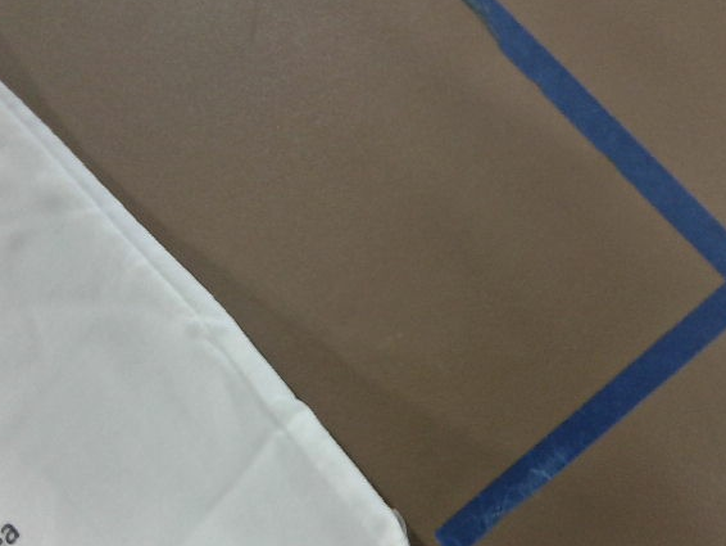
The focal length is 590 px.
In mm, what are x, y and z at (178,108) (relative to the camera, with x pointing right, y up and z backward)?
(-63, 56, -202)

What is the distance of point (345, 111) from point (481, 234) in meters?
0.06

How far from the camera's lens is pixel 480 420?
183 mm

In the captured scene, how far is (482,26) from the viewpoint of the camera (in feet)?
0.63

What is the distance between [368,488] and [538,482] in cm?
5.1

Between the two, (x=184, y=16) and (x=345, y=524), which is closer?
(x=345, y=524)

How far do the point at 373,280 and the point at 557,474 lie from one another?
0.265ft

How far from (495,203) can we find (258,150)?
8.0 cm

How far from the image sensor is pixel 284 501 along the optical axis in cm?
18.3

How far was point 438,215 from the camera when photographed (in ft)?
0.62

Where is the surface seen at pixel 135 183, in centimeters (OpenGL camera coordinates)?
(-7.8, 3.1, -20.3)

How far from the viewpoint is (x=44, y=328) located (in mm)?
200

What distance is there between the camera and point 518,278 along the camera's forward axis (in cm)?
18.4

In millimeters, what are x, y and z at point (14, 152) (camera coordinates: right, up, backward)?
(-121, 42, -204)

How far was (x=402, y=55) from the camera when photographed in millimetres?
194

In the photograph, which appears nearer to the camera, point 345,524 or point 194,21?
point 345,524

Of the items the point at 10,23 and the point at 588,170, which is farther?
the point at 10,23

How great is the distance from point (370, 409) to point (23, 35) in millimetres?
181

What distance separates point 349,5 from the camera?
197mm

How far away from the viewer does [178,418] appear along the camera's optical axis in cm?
19.1

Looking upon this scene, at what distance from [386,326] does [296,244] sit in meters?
0.04
